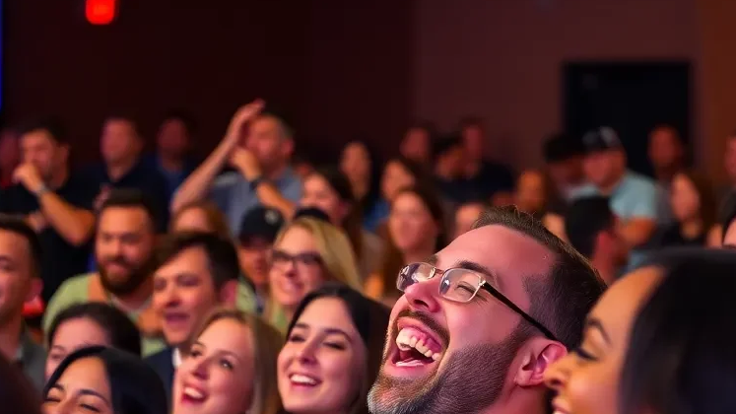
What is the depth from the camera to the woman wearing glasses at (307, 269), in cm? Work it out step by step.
Edges: (286, 223), (286, 330)
Real span parallel to the image plane ~ 33.4 cm
Apparent span = 330 - 223 = 107 px
Focal length ~ 1590 px
Depth = focal length * real span / apparent span = 1590 * 33.4 / 107 = 496.3 cm
